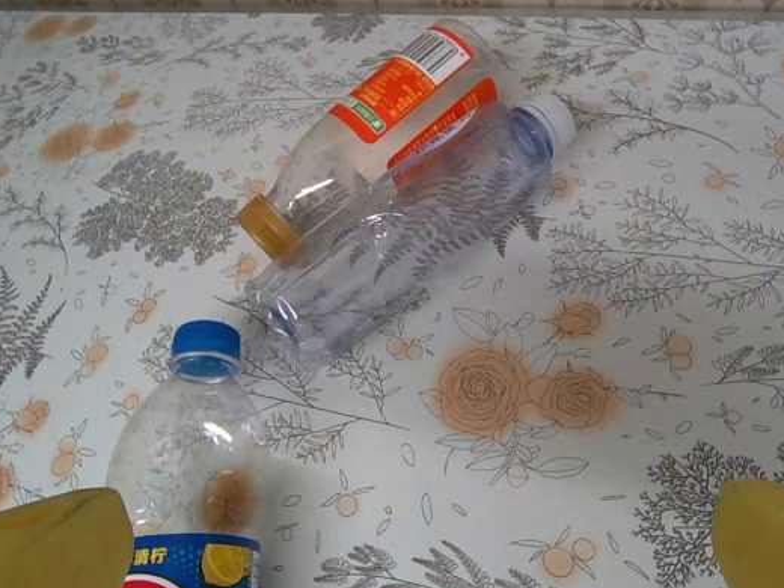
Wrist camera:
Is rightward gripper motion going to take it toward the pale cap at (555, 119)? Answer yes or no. yes
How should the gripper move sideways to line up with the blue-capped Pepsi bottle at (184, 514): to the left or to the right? left
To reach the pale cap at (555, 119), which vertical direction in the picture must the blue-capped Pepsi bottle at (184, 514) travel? up
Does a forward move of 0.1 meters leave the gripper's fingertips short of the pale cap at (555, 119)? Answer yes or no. yes
